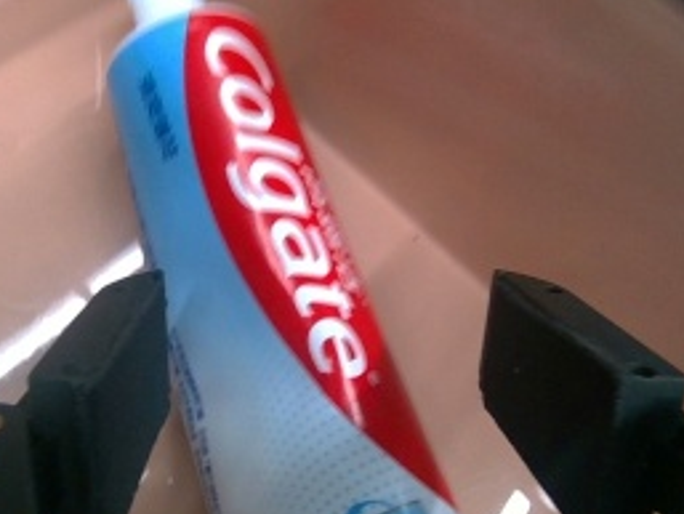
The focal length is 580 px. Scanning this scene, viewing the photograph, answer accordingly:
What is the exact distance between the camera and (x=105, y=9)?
15.5cm

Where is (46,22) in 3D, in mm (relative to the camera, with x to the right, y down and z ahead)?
(-80, -64, 150)

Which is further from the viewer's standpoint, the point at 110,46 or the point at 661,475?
the point at 110,46

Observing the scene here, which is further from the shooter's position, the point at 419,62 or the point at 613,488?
the point at 419,62

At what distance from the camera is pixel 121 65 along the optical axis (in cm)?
11.5

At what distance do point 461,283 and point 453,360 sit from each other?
20 millimetres

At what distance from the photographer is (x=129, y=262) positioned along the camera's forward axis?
0.133m

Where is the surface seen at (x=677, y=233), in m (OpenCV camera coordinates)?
(0.058, -0.004, 0.108)

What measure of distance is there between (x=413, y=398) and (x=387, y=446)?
0.147ft

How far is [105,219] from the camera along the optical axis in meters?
0.135

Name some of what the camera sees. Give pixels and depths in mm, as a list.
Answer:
- Colgate toothpaste tube (270,302): 101 mm

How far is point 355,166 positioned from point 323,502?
88 mm

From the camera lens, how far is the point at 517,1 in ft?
0.327

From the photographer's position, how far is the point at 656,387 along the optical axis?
69mm

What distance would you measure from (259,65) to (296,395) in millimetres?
64

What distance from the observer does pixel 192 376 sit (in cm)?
10.6

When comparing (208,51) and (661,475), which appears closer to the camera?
(661,475)

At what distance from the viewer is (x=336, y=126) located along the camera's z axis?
148 millimetres
